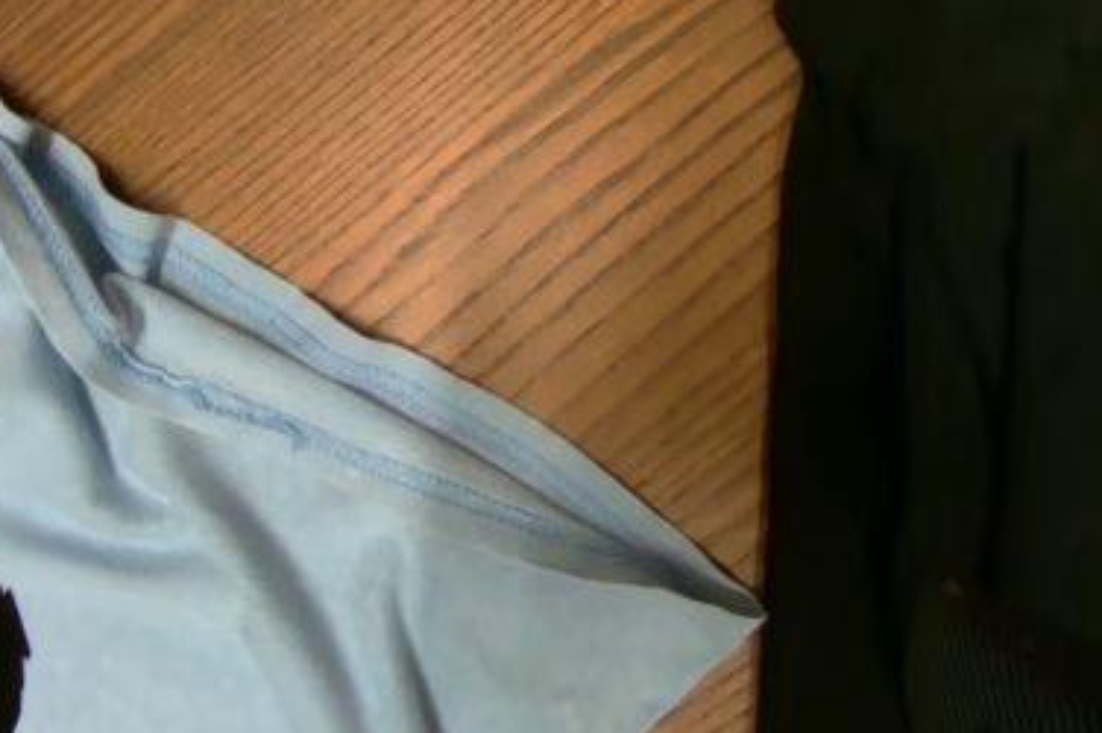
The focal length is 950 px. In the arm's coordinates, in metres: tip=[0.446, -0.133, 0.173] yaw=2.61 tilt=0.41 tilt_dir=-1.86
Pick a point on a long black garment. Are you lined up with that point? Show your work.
Long black garment: pixel (1059, 197)
Spot straight below the gripper: (532, 385)
Error right in the picture ~ 0.139 m
Error up in the picture ~ 0.054 m
Picture right, in the arm's axes = (cos(yaw), sin(yaw)) = (cos(2.61), sin(2.61)) = (-0.862, 0.507)
Picture up, in the arm's axes = (-sin(yaw), cos(yaw)) = (-0.507, -0.862)
Move = error right * picture right + error up * picture up = 0.139 * (-0.862, 0.507) + 0.054 * (-0.507, -0.862) = (-0.147, 0.024) m
New position = tip + move = (0.446, -0.133) + (-0.147, 0.024) = (0.299, -0.109) m
Distance to move = sqrt((-0.147)**2 + 0.024**2) = 0.149 m
Lined up (within 0.02 m)? 0.149 >= 0.02, so no
